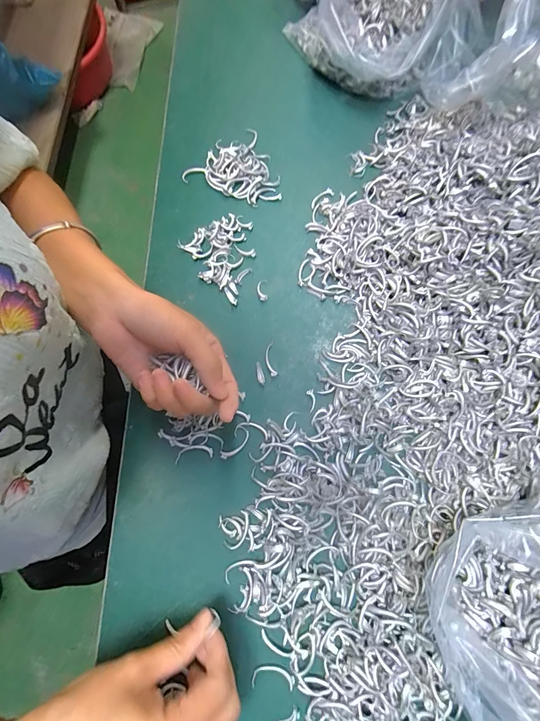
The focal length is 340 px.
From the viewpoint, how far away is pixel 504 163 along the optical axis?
32.1 cm

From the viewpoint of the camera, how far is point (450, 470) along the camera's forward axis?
0.287 meters

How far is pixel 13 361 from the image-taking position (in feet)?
0.585

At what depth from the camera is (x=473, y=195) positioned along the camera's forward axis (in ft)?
1.058

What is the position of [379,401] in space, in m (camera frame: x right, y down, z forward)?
(0.095, 0.036, 0.298)

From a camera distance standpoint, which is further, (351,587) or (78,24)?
(78,24)

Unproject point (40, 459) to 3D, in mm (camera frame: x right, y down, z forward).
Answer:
(-151, 65, 225)

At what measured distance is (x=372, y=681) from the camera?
0.246 meters

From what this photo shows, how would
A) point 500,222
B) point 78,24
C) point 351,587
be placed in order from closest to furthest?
point 351,587
point 500,222
point 78,24

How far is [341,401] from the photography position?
0.310 metres

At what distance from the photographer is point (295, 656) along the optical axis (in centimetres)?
25.8

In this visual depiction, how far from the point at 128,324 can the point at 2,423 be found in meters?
0.095

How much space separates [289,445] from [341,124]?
36.9 centimetres

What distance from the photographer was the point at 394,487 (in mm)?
289

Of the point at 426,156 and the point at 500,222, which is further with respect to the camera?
the point at 426,156

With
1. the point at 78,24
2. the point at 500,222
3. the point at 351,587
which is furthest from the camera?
the point at 78,24

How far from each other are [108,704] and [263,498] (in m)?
0.148

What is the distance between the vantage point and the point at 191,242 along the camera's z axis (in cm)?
34.8

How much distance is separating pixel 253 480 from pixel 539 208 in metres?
0.347

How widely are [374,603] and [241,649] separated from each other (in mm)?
108

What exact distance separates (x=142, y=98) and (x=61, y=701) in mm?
1655

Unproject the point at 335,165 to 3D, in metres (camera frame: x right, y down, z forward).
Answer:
(0.073, -0.217, 0.380)
